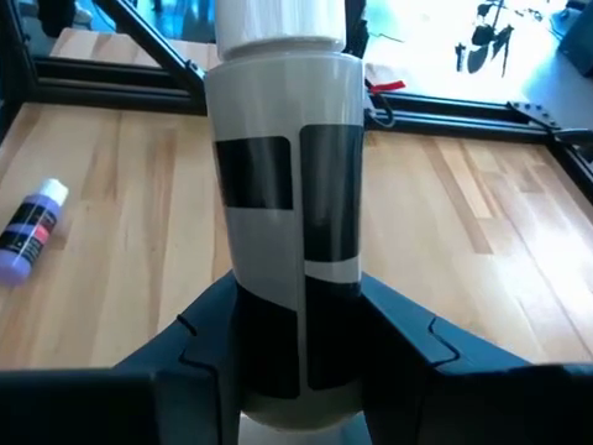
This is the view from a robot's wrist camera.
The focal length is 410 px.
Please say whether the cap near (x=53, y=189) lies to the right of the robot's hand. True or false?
false

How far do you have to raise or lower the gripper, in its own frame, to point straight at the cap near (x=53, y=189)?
down: 1.9 in

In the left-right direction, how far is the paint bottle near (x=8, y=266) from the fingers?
left: 8.3 in

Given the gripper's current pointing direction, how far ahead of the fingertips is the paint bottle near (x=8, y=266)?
approximately 7.2 in

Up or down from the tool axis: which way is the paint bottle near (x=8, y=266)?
down

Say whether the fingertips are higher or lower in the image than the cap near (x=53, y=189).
lower

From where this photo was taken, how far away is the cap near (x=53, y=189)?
approximately 14.5 in

